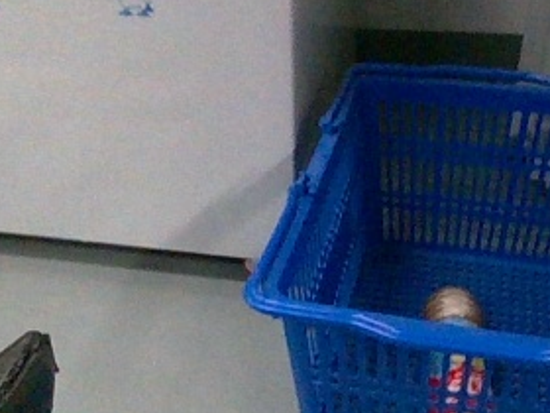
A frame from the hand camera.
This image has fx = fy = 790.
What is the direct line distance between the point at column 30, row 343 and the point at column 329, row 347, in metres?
I'd say 0.539 metres.

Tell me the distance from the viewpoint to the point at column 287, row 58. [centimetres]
That's 76.6 centimetres.

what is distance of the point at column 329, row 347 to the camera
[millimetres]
Its depth is about 620 millimetres.

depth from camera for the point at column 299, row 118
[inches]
About 33.0 inches from the camera.

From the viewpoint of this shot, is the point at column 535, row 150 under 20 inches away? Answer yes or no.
No

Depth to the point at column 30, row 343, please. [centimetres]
Roughly 9.4 centimetres.

